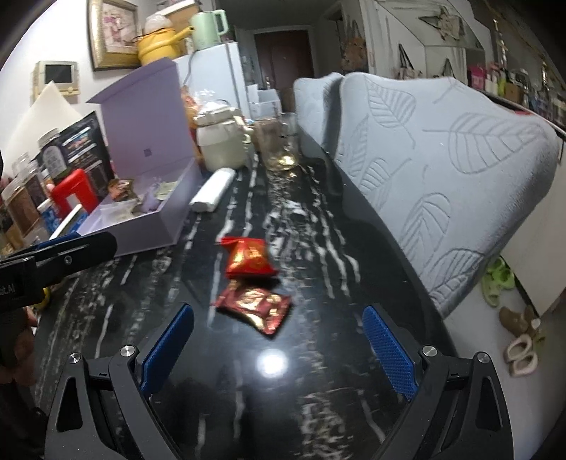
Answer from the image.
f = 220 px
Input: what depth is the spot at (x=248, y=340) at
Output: 171mm.
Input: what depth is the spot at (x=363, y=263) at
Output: 215mm.
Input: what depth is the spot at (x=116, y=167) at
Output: 394mm.
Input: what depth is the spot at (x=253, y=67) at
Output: 2717mm.
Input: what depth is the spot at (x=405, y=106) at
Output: 263mm.
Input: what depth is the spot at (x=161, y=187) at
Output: 373mm.
